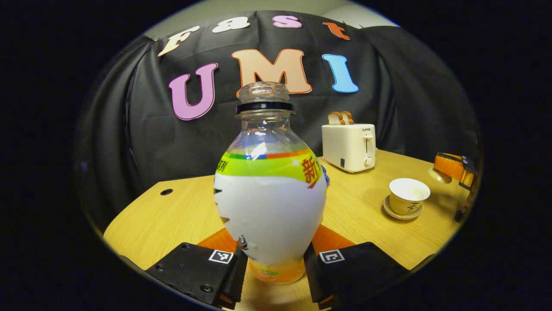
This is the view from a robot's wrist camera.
Question: Depth-wise, which is further back, pixel x=257, y=168 or pixel x=377, y=124?
a: pixel x=377, y=124
b: pixel x=257, y=168
Answer: a

Question: Is pixel x=348, y=72 or pixel x=282, y=165 the nearer one?
a: pixel x=282, y=165
b: pixel x=348, y=72
Answer: a

Question: Need the farther of pixel x=195, y=119 and pixel x=368, y=98 from the camera.
a: pixel x=368, y=98
b: pixel x=195, y=119
Answer: a

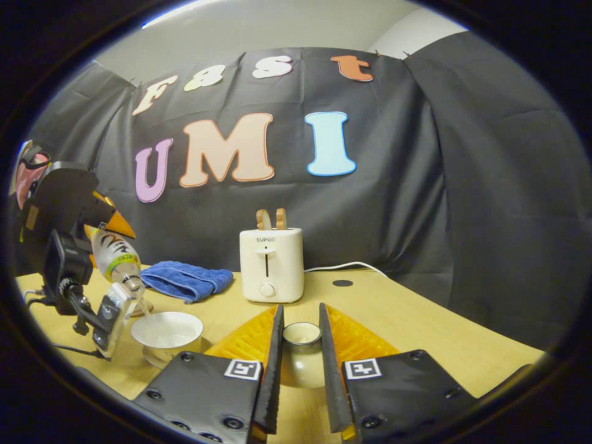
Question: Depth-wise, which is further back, pixel x=301, y=314 or pixel x=366, y=239?
a: pixel x=301, y=314
b: pixel x=366, y=239
Answer: b

Question: Is pixel x=321, y=94 or pixel x=296, y=333 the nearer one?
a: pixel x=296, y=333
b: pixel x=321, y=94
Answer: a

Question: Need the farther of pixel x=398, y=300 and pixel x=339, y=217 from the camera.
a: pixel x=339, y=217
b: pixel x=398, y=300
Answer: a

